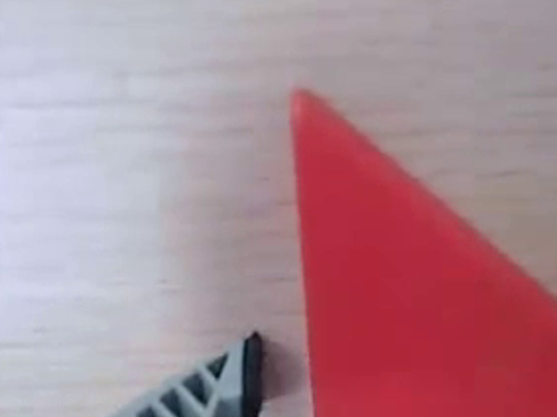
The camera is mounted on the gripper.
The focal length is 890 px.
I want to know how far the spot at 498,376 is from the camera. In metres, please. 0.118 metres
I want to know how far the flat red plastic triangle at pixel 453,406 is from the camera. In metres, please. 0.119 metres
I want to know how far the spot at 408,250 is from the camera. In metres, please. 0.112 metres
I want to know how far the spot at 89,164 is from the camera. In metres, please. 0.109 metres
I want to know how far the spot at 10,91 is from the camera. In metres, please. 0.106 metres
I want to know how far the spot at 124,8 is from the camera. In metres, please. 0.101 metres
